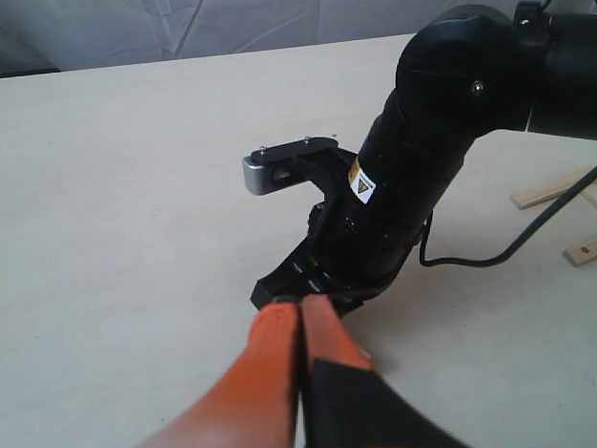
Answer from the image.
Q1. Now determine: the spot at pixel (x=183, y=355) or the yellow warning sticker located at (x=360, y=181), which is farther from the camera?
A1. The spot at pixel (x=183, y=355).

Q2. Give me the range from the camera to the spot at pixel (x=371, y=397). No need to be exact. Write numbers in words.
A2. Seven centimetres.

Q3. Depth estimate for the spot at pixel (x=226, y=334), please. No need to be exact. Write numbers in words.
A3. Thirty-nine centimetres.

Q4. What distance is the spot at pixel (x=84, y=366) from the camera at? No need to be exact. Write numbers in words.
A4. Thirty-seven centimetres.

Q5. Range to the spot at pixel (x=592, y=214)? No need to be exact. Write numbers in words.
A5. Fifty-one centimetres.

